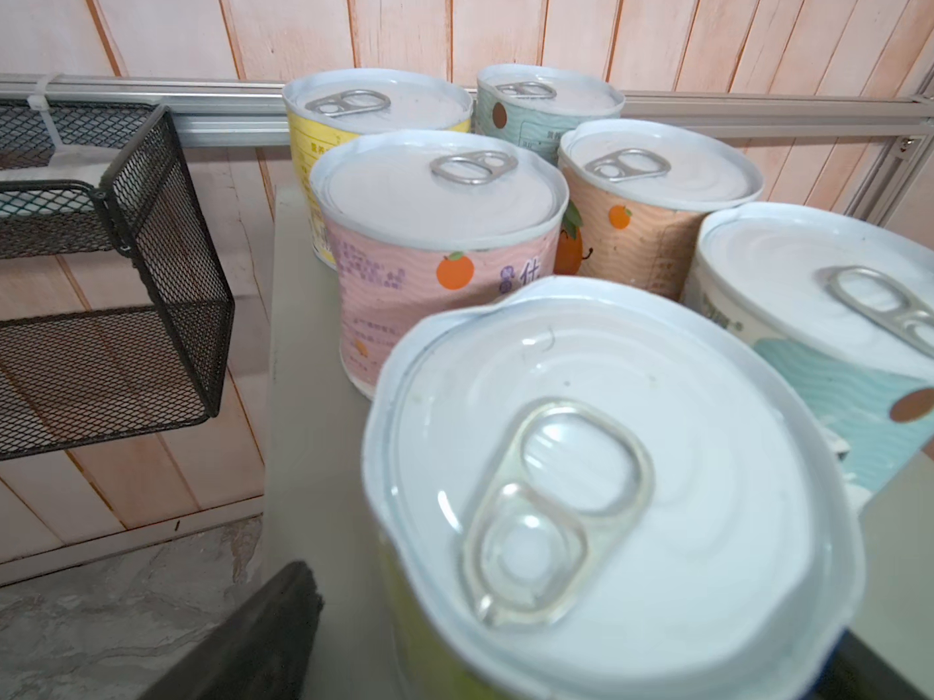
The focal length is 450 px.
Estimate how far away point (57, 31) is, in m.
0.256
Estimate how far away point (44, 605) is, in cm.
39.3
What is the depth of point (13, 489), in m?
0.394
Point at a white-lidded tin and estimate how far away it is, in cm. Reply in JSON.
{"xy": [602, 480], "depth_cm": 6.7}
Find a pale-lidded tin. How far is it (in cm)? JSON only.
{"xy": [443, 207], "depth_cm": 12.3}
